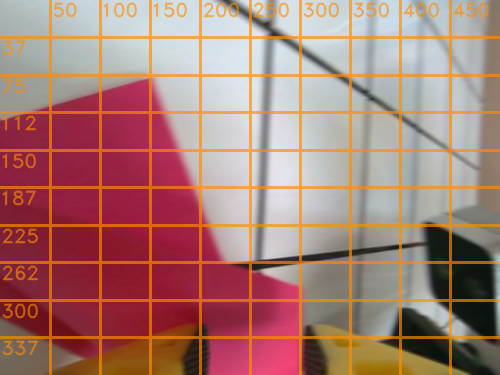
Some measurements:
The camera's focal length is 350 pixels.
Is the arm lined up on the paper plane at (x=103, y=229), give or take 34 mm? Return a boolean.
False
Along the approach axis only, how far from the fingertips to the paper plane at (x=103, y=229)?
15 mm.
